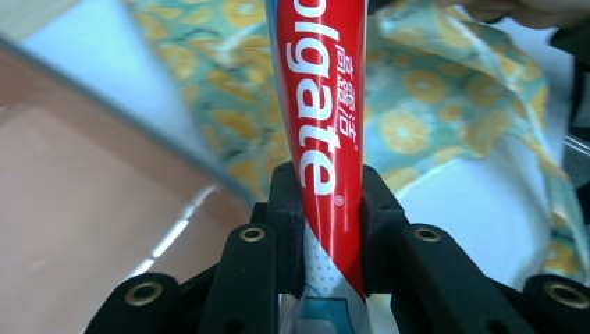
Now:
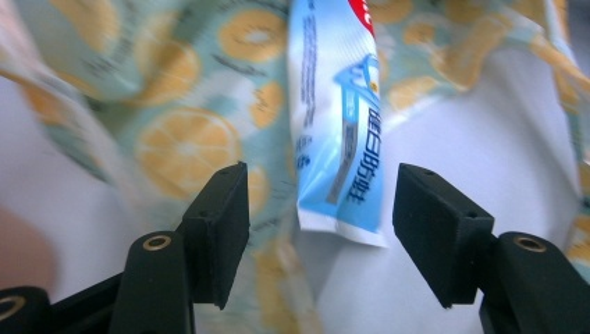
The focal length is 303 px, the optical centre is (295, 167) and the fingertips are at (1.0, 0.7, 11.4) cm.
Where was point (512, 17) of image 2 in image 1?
[511, 116]
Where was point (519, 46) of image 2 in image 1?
[516, 137]
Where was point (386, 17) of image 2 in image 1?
[428, 99]
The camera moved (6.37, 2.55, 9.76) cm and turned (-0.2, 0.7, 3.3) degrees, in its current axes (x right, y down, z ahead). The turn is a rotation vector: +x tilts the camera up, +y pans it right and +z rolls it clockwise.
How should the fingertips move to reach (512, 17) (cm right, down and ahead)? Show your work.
Same point in image 1: (511, 116)
Lens distortion: small
With the camera's turn undone = (511, 116) rotated by (0.2, -0.7, -3.3) degrees = (502, 103)
Disparity in y = 103 − 17 = 86 px
Pixels from centre = 103 − 167 = -64 px
Depth = (focal length × move down − pixels from centre × move ahead) ÷ disparity = (303 × 2.55 − (-64) × 9.76) ÷ 86 = (772.65 − (-624.64)) ÷ 86 = 1397.29 ÷ 86 = 16.2 cm
Right of the camera ≈ 11.7 cm
Down from the camera ≈ -8.1 cm
From the fingertips = (right, down, depth) − fingertips = (11.7, -8.1, 16.2) − (1.0, 0.7, 11.4) = (10.7, -8.8, 4.8) cm
Between the fingers? no
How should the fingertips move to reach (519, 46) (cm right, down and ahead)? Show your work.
Same point in image 1: (516, 137)
Lens distortion: small
With the camera's turn undone = (516, 137) rotated by (0.2, -0.7, -3.3) degrees = (508, 124)
Disparity in y = 124 − 46 = 78 px
Pixels from centre = 124 − 167 = -43 px
Depth = (focal length × move down − pixels from centre × move ahead) ÷ disparity = (303 × 2.55 − (-43) × 9.76) ÷ 78 = (772.65 − (-419.68)) ÷ 78 = 1192.33 ÷ 78 = 15.3 cm
Right of the camera ≈ 11.5 cm
Down from the camera ≈ -6.2 cm
From the fingertips = (right, down, depth) − fingertips = (11.5, -6.2, 15.3) − (1.0, 0.7, 11.4) = (10.5, -6.9, 3.9) cm
Between the fingers? no
